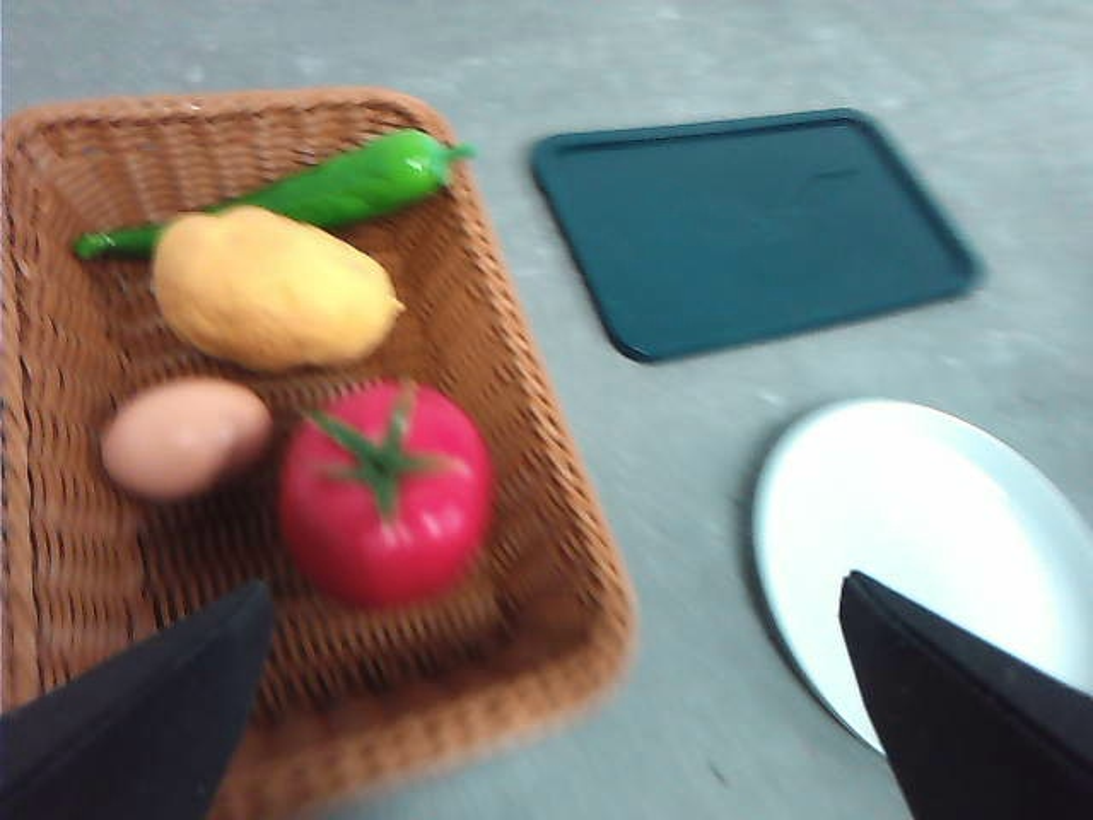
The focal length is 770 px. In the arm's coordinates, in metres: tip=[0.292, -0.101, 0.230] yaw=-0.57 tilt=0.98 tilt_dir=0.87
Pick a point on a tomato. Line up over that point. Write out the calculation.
Tomato: at (388, 496)
Spot straight below the gripper: (465, 807)
Offset right in the picture: about -0.038 m
Offset up in the picture: about 0.079 m
Picture right, in the arm's axes = (cos(yaw), sin(yaw)) = (cos(-0.57), sin(-0.57)) = (0.842, -0.540)
Picture up, in the arm's axes = (-sin(yaw), cos(yaw)) = (0.540, 0.842)
Move = offset right * picture right + offset up * picture up = -0.038 * (0.842, -0.540) + 0.079 * (0.540, 0.842) = (0.011, 0.087) m
Goal = tip + move = (0.292, -0.101) + (0.011, 0.087) = (0.303, -0.014) m
Distance to move = sqrt(0.011^2 + 0.087^2) = 0.088 m
Lined up to begin with (within 0.02 m)? 0.088 >= 0.02, so no
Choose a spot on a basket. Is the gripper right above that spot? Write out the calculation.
Basket: at (572, 566)
Spot straight below the gripper: (465, 807)
Offset right in the picture: about 0.031 m
Offset up in the picture: about 0.072 m
Picture right, in the arm's axes = (cos(yaw), sin(yaw)) = (cos(-0.57), sin(-0.57)) = (0.842, -0.540)
Picture up, in the arm's axes = (-sin(yaw), cos(yaw)) = (0.540, 0.842)
Move = offset right * picture right + offset up * picture up = 0.031 * (0.842, -0.540) + 0.072 * (0.540, 0.842) = (0.065, 0.044) m
Goal = tip + move = (0.292, -0.101) + (0.065, 0.044) = (0.357, -0.057) m
Distance to move = sqrt(0.065^2 + 0.044^2) = 0.078 m
Lined up (within 0.02 m)? 0.078 >= 0.02, so no
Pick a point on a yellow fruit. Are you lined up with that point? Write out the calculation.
Yellow fruit: at (274, 291)
Spot straight below the gripper: (465, 807)
Offset right in the picture: about -0.092 m
Offset up in the picture: about 0.168 m
Picture right, in the arm's axes = (cos(yaw), sin(yaw)) = (cos(-0.57), sin(-0.57)) = (0.842, -0.540)
Picture up, in the arm's axes = (-sin(yaw), cos(yaw)) = (0.540, 0.842)
Move = offset right * picture right + offset up * picture up = -0.092 * (0.842, -0.540) + 0.168 * (0.540, 0.842) = (0.013, 0.191) m
Goal = tip + move = (0.292, -0.101) + (0.013, 0.191) = (0.305, 0.090) m
Distance to move = sqrt(0.013^2 + 0.191^2) = 0.191 m
Lined up (within 0.02 m)? 0.191 >= 0.02, so no
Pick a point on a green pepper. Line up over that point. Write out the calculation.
Green pepper: at (340, 187)
Spot straight below the gripper: (465, 807)
Offset right in the picture: about -0.077 m
Offset up in the picture: about 0.238 m
Picture right, in the arm's axes = (cos(yaw), sin(yaw)) = (cos(-0.57), sin(-0.57)) = (0.842, -0.540)
Picture up, in the arm's axes = (-sin(yaw), cos(yaw)) = (0.540, 0.842)
Move = offset right * picture right + offset up * picture up = -0.077 * (0.842, -0.540) + 0.238 * (0.540, 0.842) = (0.064, 0.242) m
Goal = tip + move = (0.292, -0.101) + (0.064, 0.242) = (0.356, 0.141) m
Distance to move = sqrt(0.064^2 + 0.242^2) = 0.250 m
Lined up to begin with (within 0.02 m)? 0.250 >= 0.02, so no
